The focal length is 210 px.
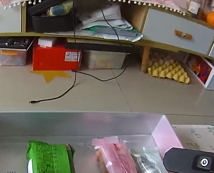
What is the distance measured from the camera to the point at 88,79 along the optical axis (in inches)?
39.39

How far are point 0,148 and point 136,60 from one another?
108.1 centimetres

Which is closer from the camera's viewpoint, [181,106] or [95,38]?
[95,38]

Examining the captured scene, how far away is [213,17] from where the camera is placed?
41.00 inches

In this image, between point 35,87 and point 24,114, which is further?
point 35,87

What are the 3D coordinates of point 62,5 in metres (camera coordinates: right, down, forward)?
(-0.162, -0.335, 0.801)

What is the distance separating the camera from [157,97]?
104.0 centimetres

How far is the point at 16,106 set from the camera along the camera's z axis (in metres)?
0.75

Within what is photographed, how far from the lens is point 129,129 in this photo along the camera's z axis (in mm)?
304

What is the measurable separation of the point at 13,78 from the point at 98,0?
54.3 centimetres

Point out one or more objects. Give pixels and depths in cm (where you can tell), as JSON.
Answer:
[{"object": "loose cable", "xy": [72, 86]}, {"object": "pink packet", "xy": [112, 162], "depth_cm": 23.0}, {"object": "clear wrapped bar", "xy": [150, 167]}, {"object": "silver-lined box", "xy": [74, 124], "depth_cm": 26.7}]

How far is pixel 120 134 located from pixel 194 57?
4.218ft

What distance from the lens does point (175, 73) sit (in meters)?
1.23

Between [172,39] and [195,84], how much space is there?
383 millimetres

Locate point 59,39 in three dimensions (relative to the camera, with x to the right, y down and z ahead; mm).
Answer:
(-216, -230, 982)

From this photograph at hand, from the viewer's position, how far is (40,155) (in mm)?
193

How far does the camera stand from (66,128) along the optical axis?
267 millimetres

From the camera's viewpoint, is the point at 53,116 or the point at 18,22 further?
the point at 18,22
